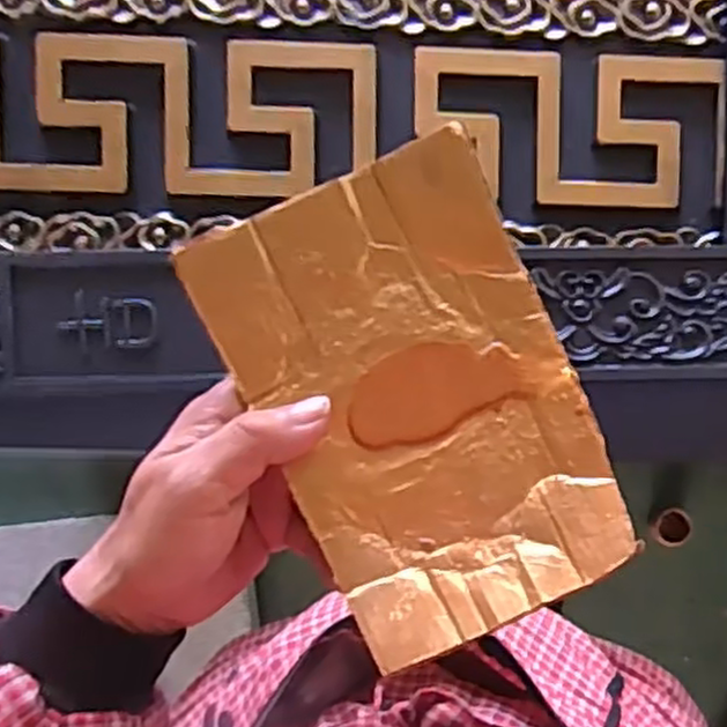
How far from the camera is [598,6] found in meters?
0.561

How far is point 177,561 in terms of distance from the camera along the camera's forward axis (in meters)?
0.292

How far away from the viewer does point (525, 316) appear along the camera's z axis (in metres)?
0.313

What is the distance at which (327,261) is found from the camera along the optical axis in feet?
1.052

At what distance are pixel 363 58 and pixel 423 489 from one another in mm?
345

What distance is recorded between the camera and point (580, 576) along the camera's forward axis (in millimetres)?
289

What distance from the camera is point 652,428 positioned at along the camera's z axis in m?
1.162

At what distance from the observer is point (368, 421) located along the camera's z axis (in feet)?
1.042

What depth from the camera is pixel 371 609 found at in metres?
0.299

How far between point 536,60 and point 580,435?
1.077 ft

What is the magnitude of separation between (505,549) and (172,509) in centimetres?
11.6

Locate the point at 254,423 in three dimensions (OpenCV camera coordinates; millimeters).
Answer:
(-35, 23, 303)

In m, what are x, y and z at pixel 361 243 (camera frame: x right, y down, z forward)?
(0.002, -0.039, 0.321)

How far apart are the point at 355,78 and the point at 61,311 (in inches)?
8.82

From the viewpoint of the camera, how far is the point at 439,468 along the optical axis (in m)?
0.311

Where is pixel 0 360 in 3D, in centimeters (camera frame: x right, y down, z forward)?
(-18.8, 0.6, 50.5)
